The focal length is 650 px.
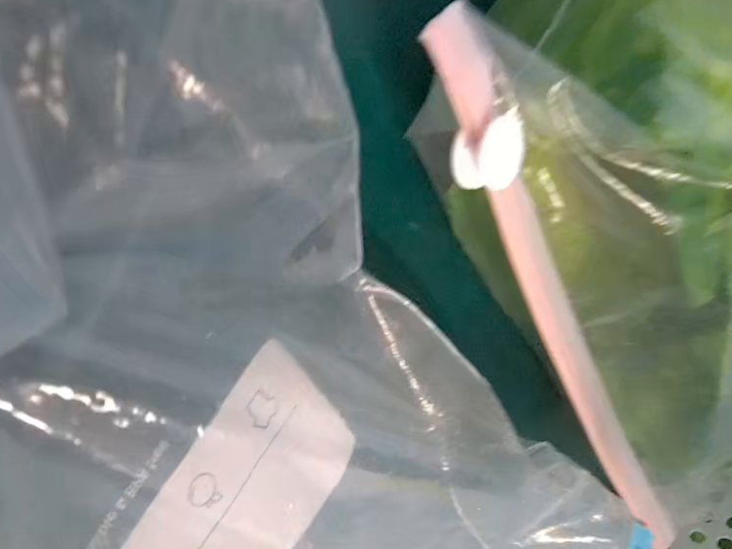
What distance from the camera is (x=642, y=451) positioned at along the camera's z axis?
230mm

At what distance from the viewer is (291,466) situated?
0.174m

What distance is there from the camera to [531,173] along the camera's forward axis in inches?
6.50

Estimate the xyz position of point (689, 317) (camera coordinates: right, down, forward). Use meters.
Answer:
(0.083, 0.012, 0.187)

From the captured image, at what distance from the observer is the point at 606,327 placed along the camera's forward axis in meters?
0.197

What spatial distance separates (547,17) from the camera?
186mm

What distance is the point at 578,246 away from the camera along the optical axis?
0.586 feet

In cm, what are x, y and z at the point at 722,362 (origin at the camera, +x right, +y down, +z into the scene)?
(9.7, 2.4, 19.9)

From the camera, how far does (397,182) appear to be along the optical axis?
0.664ft

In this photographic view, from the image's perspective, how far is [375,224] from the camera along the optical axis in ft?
0.645

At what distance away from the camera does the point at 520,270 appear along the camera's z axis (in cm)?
17.9

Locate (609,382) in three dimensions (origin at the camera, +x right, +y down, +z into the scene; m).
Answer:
(0.072, 0.032, 0.211)
